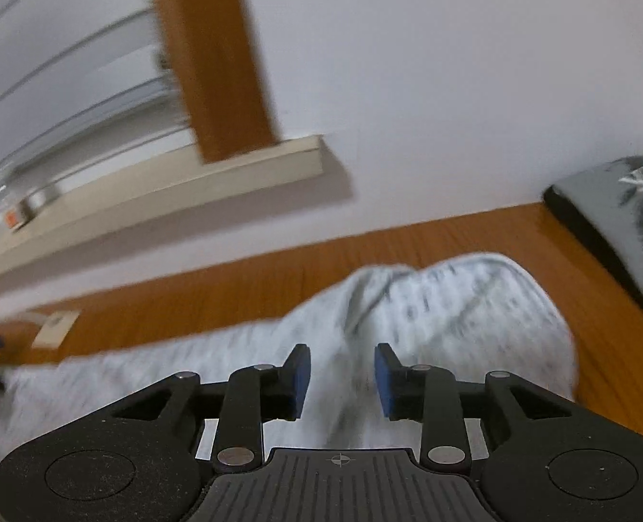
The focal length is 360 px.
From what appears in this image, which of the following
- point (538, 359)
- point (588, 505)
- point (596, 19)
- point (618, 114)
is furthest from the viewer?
point (618, 114)

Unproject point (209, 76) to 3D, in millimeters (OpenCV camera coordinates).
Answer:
(-91, -146, 248)

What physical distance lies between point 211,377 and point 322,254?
0.533 feet

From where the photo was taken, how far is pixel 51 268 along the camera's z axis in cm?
35.5

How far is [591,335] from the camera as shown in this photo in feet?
0.653

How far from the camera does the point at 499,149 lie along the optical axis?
0.995 feet

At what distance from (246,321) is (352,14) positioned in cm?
26.6

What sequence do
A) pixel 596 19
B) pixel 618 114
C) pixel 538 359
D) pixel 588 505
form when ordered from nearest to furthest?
pixel 588 505, pixel 538 359, pixel 596 19, pixel 618 114

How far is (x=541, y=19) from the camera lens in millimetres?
227

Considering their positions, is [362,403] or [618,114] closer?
[362,403]

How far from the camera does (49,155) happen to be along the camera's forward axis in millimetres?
357

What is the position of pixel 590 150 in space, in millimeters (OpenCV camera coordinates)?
(294, -125, 299)

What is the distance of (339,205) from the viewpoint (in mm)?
333

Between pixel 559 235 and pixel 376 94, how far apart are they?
0.722ft

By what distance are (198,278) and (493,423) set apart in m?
0.335

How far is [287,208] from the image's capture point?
1.091 feet

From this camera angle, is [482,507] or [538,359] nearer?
[482,507]

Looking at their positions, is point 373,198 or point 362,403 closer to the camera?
point 362,403

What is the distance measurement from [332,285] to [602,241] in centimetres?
24.7

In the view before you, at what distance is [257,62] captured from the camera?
0.827ft

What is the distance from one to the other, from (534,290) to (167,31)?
34.0 centimetres

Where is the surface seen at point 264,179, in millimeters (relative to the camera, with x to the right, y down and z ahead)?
(-45, -65, 277)

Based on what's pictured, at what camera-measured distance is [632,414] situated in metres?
0.142
